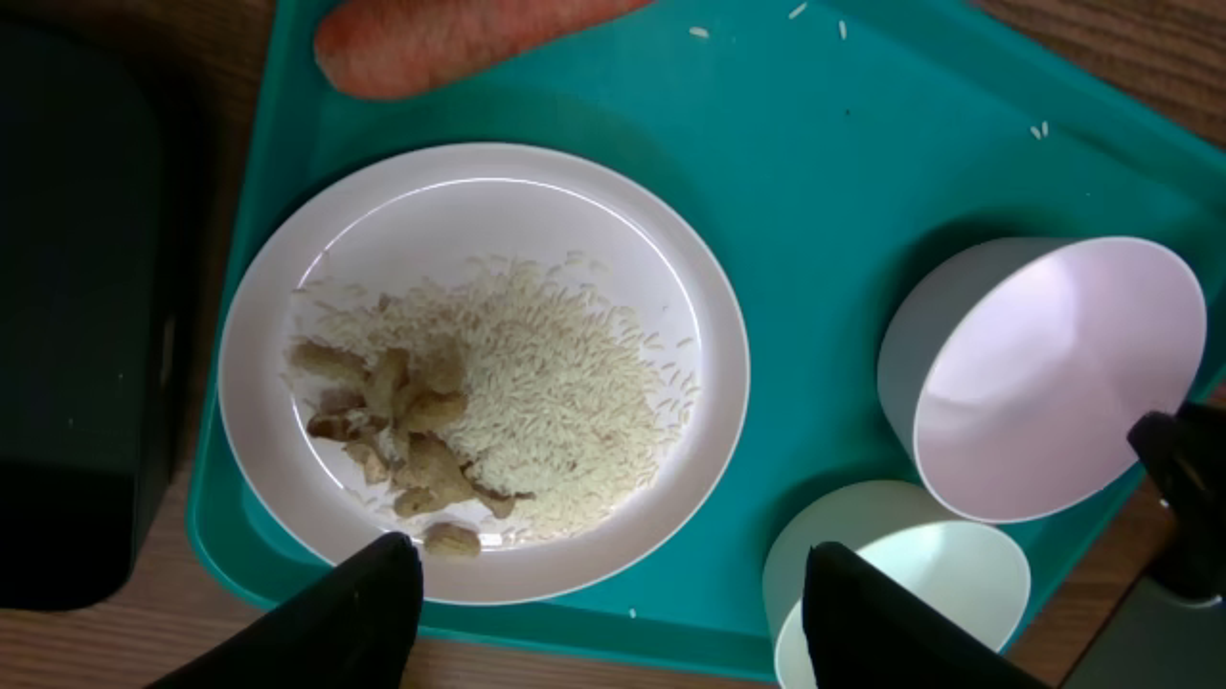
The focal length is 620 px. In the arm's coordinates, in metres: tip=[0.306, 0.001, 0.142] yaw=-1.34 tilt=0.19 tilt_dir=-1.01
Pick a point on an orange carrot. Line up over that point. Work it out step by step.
Orange carrot: pixel (397, 46)
Spot straight below the gripper: (543, 289)
Offset right in the image ~ -0.039 m
Offset up in the image ~ 0.077 m
Image right, in the arm's axes = (cos(yaw), sin(yaw)) = (cos(-1.34), sin(-1.34)) = (0.229, -0.973)
Image up, in the arm's axes = (-sin(yaw), cos(yaw)) = (0.973, 0.229)
Move = offset right * image right + offset up * image up = -0.039 * (0.229, -0.973) + 0.077 * (0.973, 0.229) = (0.066, 0.056) m
Goal = tip + move = (0.306, 0.001) + (0.066, 0.056) = (0.372, 0.057) m
Length of the move = sqrt(0.066**2 + 0.056**2) = 0.087 m
Lined up to begin with (within 0.02 m)? 0.087 >= 0.02, so no
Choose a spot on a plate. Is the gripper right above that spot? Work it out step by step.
Plate: pixel (449, 211)
Spot straight below the gripper: (543, 289)
Offset right in the image ~ -0.031 m
Offset up in the image ~ 0.028 m
Image right, in the arm's axes = (cos(yaw), sin(yaw)) = (cos(-1.34), sin(-1.34)) = (0.229, -0.973)
Image up, in the arm's axes = (-sin(yaw), cos(yaw)) = (0.973, 0.229)
Move = offset right * image right + offset up * image up = -0.031 * (0.229, -0.973) + 0.028 * (0.973, 0.229) = (0.020, 0.037) m
Goal = tip + move = (0.306, 0.001) + (0.020, 0.037) = (0.326, 0.038) m
Length of the move = sqrt(0.020**2 + 0.037**2) = 0.042 m
Lined up (within 0.02 m)? 0.042 >= 0.02, so no
